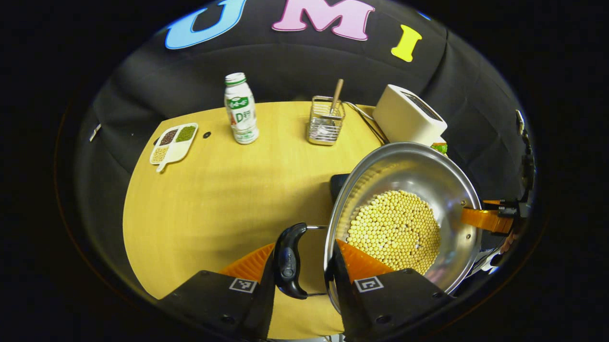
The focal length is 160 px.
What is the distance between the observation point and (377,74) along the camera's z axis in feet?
1.52

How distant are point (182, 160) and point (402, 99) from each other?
2.082 feet

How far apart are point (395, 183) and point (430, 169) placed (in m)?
0.06

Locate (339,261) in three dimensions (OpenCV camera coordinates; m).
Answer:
(0.025, 0.073, 0.090)

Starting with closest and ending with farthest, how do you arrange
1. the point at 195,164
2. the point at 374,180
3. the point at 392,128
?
1. the point at 374,180
2. the point at 195,164
3. the point at 392,128

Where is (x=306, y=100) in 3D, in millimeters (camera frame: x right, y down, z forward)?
(10, -342, 598)

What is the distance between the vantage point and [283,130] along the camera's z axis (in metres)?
0.41

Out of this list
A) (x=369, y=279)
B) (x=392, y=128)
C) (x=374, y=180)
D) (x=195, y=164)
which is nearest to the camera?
(x=369, y=279)

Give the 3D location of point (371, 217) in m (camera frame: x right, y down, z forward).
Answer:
(0.090, 0.070, 0.183)

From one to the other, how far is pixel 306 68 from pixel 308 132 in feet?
1.12

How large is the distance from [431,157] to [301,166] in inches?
10.26

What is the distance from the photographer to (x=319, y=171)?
33.7 centimetres

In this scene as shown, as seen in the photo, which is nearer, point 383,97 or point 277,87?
point 383,97

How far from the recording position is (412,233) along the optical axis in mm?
169

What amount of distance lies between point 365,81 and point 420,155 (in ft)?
1.74

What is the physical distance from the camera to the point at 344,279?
6.9cm

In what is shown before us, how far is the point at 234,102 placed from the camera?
25.6 cm

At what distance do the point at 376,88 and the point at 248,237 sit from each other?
738mm

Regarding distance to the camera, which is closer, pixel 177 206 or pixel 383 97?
pixel 177 206

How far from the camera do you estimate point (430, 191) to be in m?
0.19

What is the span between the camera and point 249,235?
0.795 ft

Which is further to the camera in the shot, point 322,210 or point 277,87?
point 277,87

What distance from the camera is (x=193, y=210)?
0.25 m
